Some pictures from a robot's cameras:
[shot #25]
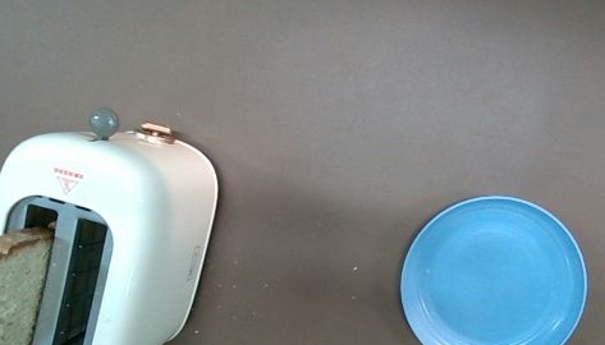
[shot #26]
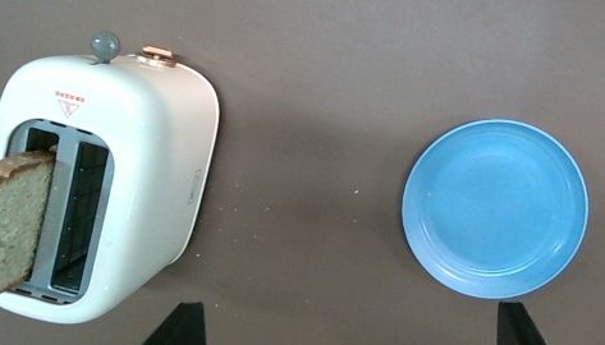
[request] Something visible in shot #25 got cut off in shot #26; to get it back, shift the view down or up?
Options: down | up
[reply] up
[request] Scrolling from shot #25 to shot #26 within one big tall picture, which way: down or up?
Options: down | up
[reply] down
